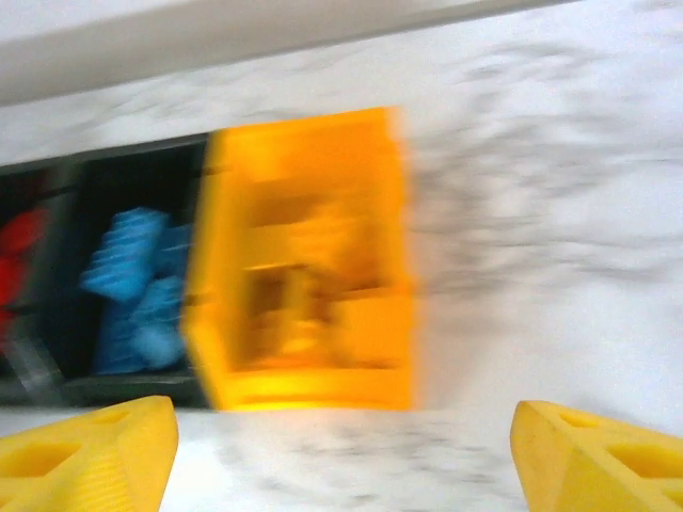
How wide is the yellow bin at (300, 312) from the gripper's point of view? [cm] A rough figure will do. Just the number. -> 13
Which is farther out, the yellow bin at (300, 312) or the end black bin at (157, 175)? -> end black bin
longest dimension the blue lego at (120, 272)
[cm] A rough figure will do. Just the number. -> 7
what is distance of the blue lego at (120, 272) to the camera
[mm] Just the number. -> 292
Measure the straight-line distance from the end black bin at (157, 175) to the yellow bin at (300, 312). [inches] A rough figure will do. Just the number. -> 6
